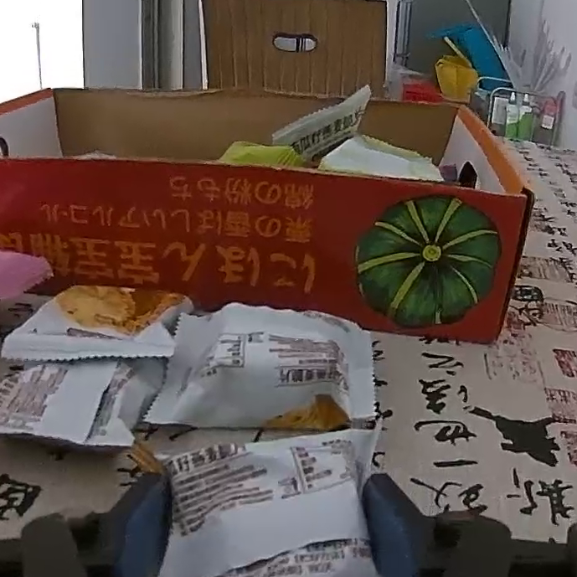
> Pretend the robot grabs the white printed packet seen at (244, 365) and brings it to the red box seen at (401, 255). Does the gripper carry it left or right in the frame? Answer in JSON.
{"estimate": "right"}
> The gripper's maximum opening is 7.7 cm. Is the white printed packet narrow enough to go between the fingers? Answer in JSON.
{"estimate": true}
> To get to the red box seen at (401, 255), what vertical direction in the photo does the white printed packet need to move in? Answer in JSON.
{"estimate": "up"}
